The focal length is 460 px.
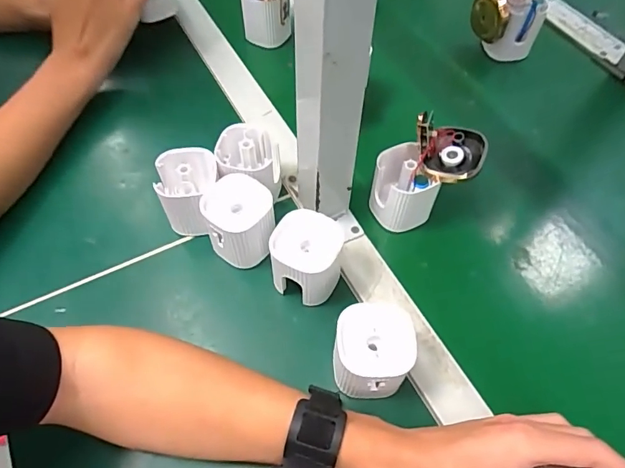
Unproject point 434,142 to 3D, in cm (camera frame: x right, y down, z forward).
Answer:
(10.7, -8.0, 41.3)

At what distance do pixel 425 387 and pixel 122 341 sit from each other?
23.2 cm

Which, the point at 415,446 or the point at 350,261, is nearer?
the point at 415,446

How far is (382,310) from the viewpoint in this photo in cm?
33.5

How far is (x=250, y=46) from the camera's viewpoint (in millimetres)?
619

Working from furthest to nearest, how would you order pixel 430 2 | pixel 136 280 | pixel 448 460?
pixel 430 2 > pixel 136 280 > pixel 448 460

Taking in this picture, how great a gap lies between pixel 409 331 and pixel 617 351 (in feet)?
0.783

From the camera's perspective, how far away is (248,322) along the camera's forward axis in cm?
40.2

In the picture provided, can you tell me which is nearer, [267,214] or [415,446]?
[415,446]

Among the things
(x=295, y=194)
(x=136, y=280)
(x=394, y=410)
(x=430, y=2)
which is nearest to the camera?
(x=394, y=410)

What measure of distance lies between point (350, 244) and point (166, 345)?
7.68 inches

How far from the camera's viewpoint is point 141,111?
1.843ft

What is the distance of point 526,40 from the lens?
0.588 m

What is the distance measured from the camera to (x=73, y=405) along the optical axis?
293 mm

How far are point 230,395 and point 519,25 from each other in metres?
0.541

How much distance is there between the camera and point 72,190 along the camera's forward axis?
0.476 m

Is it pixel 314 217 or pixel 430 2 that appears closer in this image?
pixel 314 217

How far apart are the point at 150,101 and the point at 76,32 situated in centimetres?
10.5

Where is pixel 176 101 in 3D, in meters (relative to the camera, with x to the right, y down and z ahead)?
(-0.170, -0.165, 0.582)

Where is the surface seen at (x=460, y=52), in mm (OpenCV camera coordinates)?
(199, -244, 641)

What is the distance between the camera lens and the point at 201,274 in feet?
1.396

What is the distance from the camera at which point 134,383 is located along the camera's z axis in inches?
11.63

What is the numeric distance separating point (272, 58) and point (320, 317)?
383 mm
